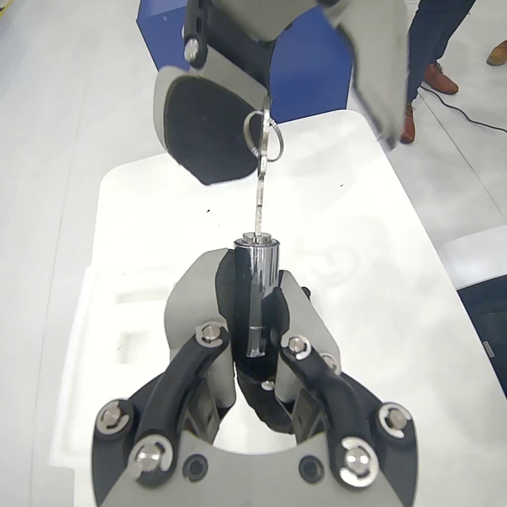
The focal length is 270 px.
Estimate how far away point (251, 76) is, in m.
0.125
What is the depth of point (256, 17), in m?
0.111
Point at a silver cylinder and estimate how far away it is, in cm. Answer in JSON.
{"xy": [257, 252], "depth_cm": 10.2}
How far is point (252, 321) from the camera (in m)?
0.104
